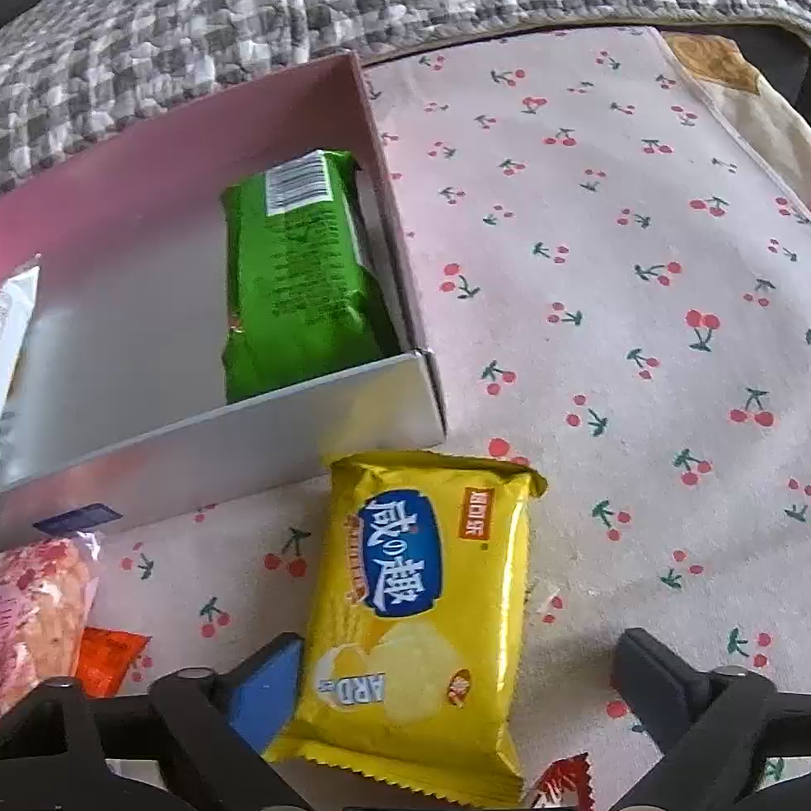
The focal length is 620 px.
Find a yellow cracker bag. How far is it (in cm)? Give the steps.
Location: (414, 635)
Edge pixels: (392, 782), (465, 457)
Size in pixels = √((465 - 392)² + (782 - 457)²) = 333 px
Real size ≈ 8.2 cm
Distance from the camera = focal length × real size / size in pixels = 620 × 8.2 / 333 = 15.3 cm
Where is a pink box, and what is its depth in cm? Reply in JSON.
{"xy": [99, 353], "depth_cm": 22.5}
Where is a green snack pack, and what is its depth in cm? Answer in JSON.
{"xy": [305, 301], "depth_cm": 16.2}
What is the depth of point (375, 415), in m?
0.17
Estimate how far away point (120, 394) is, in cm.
21.3
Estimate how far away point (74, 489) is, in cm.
15.6
